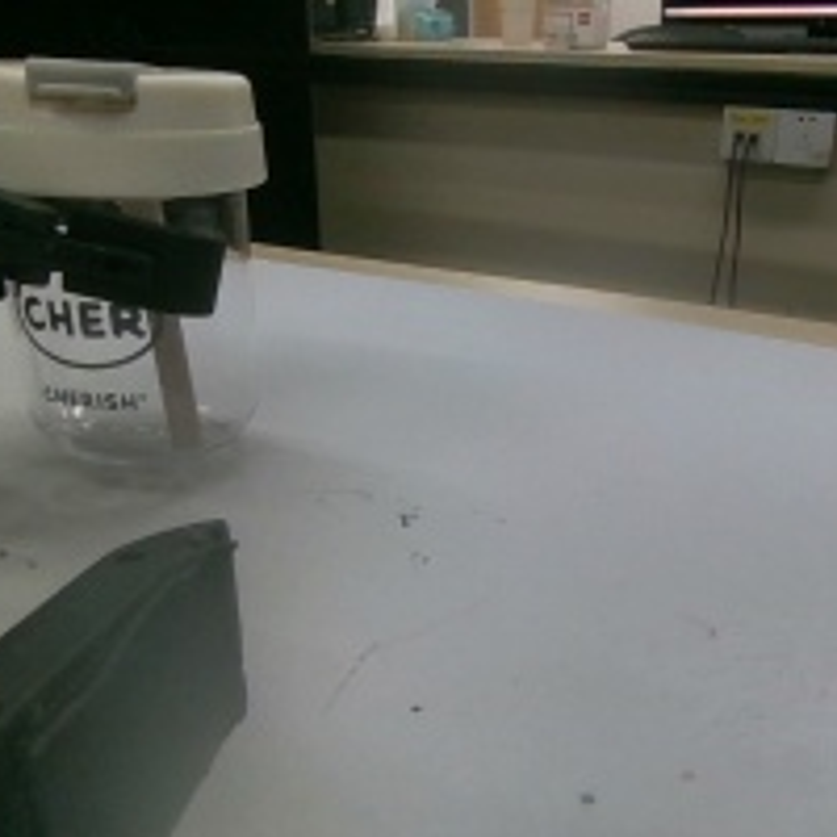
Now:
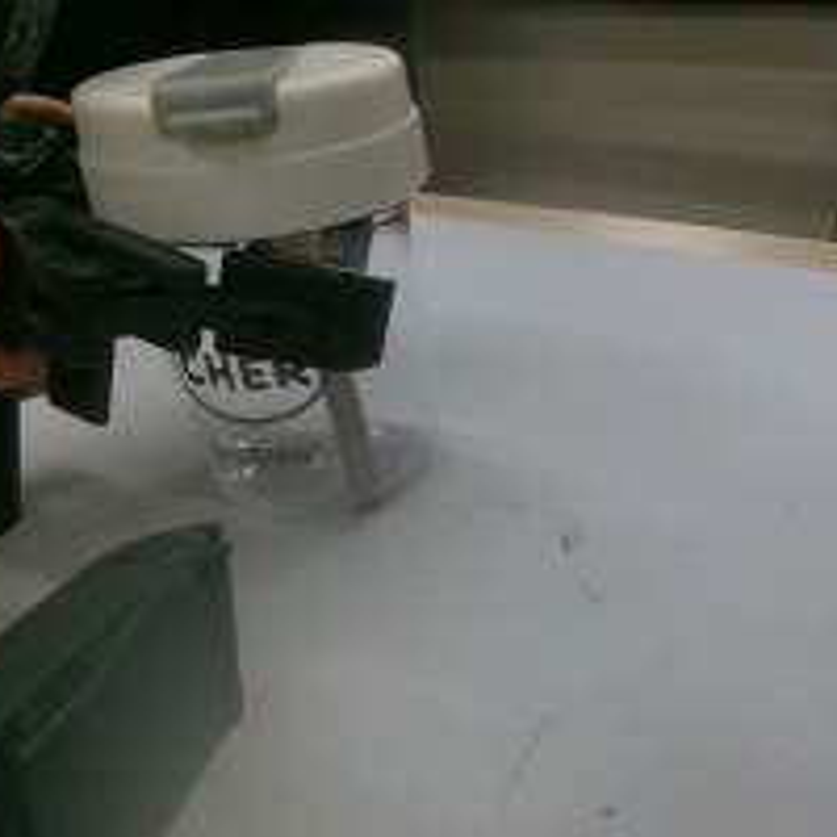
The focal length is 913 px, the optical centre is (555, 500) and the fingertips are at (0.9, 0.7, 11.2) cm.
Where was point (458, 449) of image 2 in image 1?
[281, 435]
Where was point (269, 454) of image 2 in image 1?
[99, 398]
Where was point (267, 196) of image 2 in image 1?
[120, 163]
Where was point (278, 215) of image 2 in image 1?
[128, 181]
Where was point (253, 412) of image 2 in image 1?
[88, 357]
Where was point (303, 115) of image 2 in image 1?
[158, 102]
